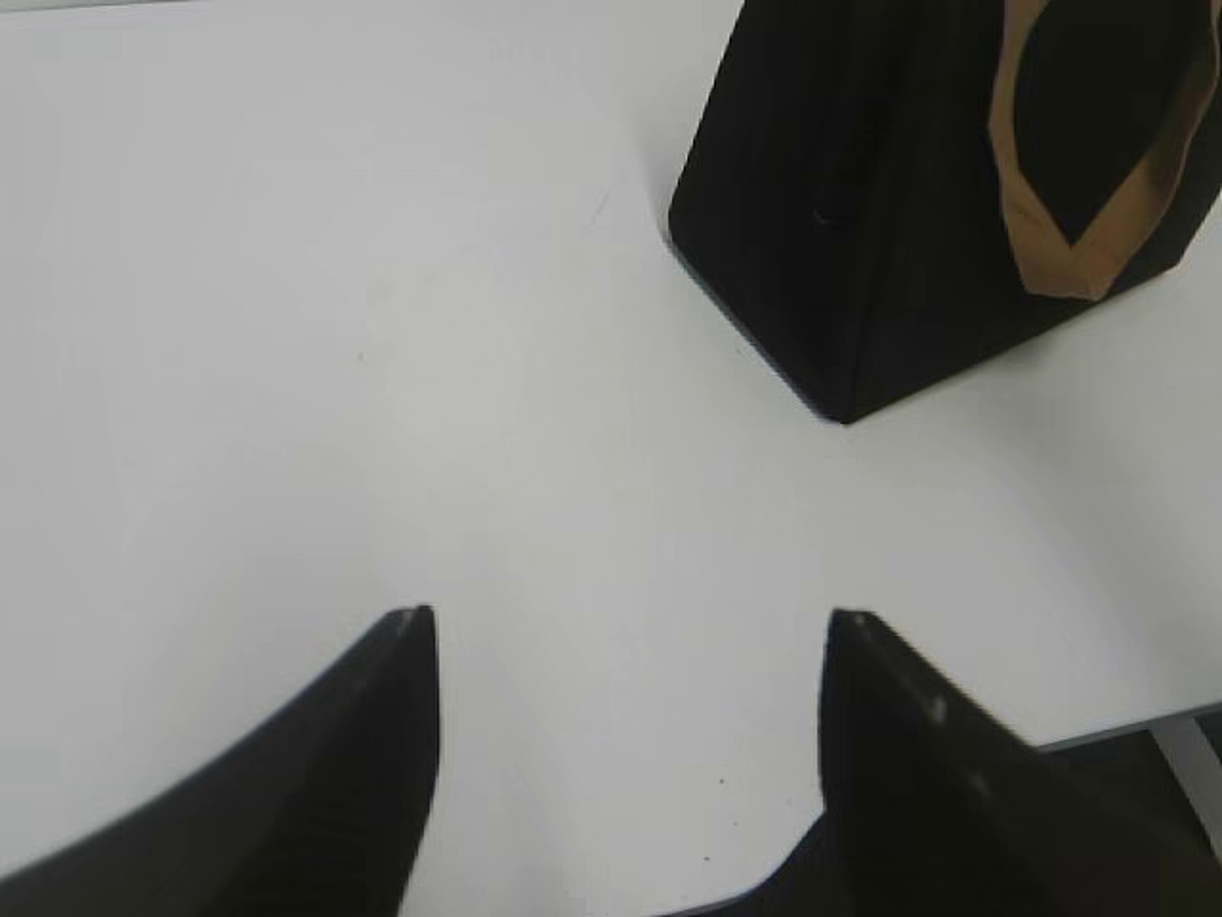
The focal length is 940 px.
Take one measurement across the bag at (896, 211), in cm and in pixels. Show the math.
Real size ≈ 27.8 cm
Endpoints: (671, 211), (1207, 211)
Apparent size = 1207 - 671 = 536 px
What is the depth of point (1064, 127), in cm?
39.2
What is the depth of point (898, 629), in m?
0.384
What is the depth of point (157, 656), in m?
0.354
